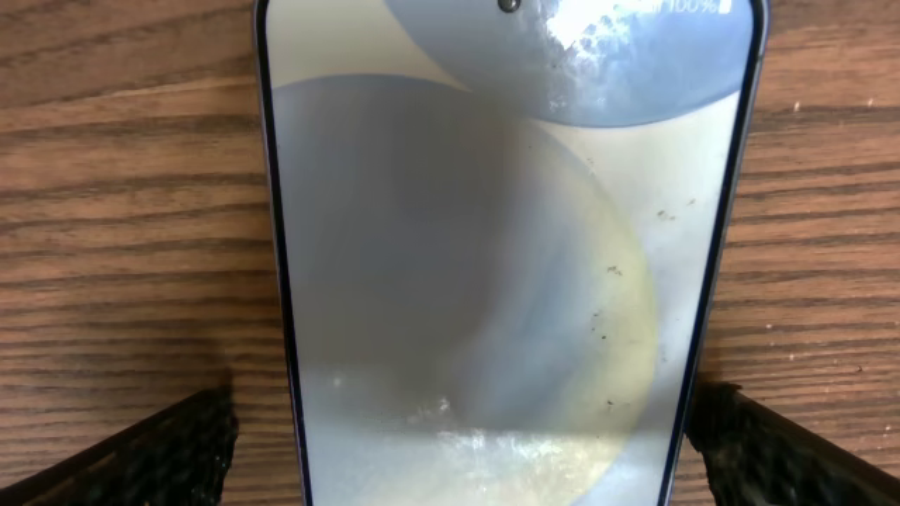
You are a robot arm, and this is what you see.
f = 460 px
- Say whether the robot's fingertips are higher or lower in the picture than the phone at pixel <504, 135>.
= lower
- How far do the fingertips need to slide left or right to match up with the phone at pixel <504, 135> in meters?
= 0.009 to the right
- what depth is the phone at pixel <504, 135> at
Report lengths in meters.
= 0.073
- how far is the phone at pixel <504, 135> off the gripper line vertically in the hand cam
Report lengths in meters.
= 0.057 up
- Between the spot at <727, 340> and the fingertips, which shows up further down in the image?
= the fingertips
